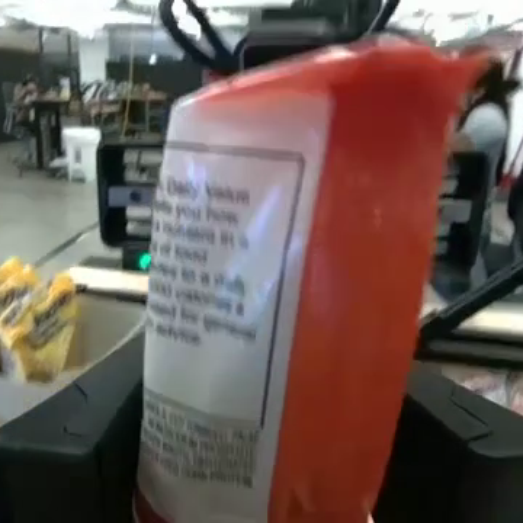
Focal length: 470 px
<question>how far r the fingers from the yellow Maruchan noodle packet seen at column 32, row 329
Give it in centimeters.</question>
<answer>Around 38.7 centimetres.</answer>
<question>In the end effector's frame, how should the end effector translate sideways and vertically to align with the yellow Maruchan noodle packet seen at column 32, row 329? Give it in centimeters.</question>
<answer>18.3 centimetres to the left / 15.5 centimetres down.</answer>
